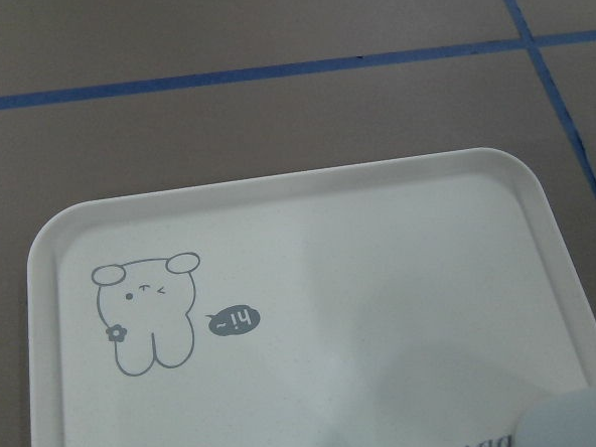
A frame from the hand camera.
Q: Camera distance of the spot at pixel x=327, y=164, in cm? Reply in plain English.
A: From where the picture was taken, the spot at pixel x=327, y=164 is about 30.2 cm away.
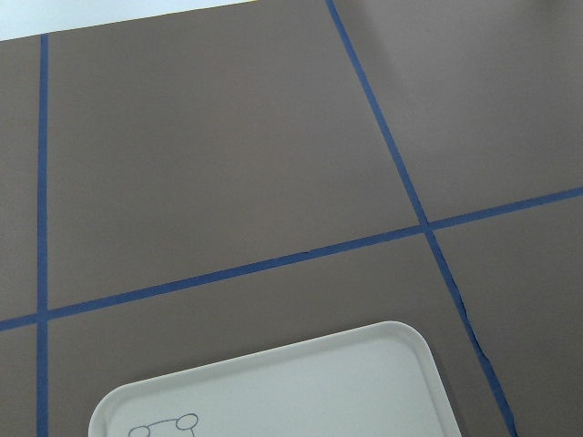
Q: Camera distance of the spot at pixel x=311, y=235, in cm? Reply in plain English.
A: From where the picture was taken, the spot at pixel x=311, y=235 is about 45.2 cm away.
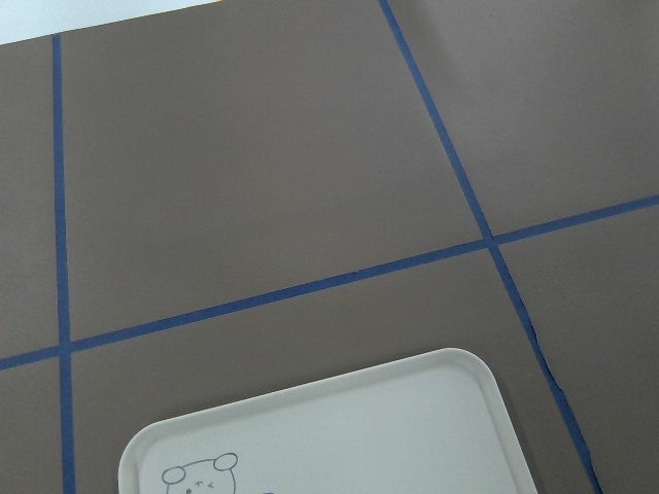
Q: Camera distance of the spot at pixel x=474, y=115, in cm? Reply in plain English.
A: From where the picture was taken, the spot at pixel x=474, y=115 is about 52.0 cm away.
